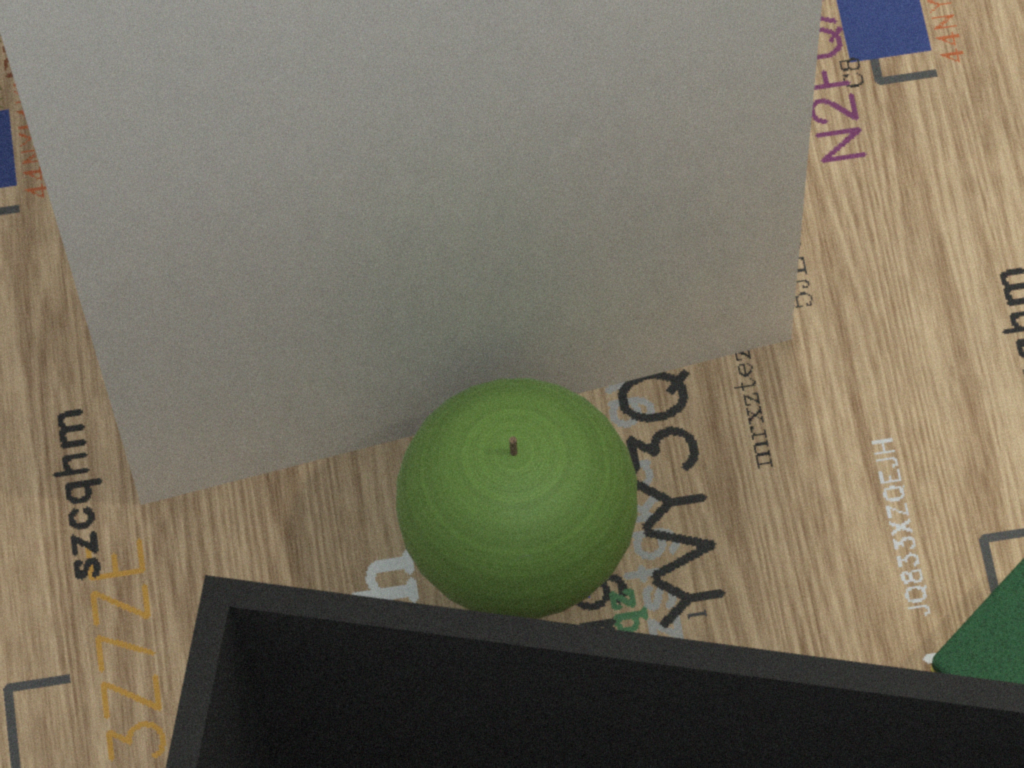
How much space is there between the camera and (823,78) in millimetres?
1363

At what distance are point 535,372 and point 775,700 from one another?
0.27 m

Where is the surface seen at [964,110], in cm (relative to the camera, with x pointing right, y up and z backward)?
(16.7, 10.1, -135.5)

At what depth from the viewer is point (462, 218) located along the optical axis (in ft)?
3.84

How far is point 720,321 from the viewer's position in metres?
1.29

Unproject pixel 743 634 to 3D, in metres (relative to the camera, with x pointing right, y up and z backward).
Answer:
(0.080, -0.087, -1.269)

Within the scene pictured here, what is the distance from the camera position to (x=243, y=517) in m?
1.29

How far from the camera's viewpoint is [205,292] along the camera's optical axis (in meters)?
1.17

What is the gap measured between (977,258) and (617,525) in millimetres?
190

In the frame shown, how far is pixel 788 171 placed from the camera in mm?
1201

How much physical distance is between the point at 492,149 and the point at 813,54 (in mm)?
104

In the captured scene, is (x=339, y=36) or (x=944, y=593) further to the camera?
(x=944, y=593)

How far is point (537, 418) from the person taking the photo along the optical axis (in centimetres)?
122.5

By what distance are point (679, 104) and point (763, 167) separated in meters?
0.06

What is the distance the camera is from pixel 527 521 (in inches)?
47.73

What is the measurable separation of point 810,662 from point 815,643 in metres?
0.24

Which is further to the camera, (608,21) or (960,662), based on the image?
(960,662)

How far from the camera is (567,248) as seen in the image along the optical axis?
3.964ft

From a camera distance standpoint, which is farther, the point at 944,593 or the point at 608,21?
the point at 944,593

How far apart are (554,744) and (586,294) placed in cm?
19.7

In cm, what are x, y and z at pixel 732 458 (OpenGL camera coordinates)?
(7.8, -2.6, -129.8)
